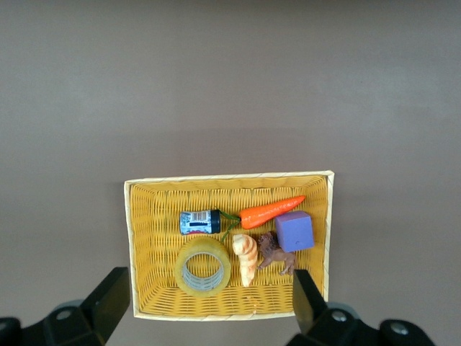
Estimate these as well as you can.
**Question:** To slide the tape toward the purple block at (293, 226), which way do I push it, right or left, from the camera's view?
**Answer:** right

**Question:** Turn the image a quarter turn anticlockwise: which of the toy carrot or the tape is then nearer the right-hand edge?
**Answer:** the tape

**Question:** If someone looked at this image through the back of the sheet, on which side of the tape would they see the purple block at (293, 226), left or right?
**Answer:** left

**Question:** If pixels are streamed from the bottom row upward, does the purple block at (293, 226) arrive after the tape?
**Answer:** yes

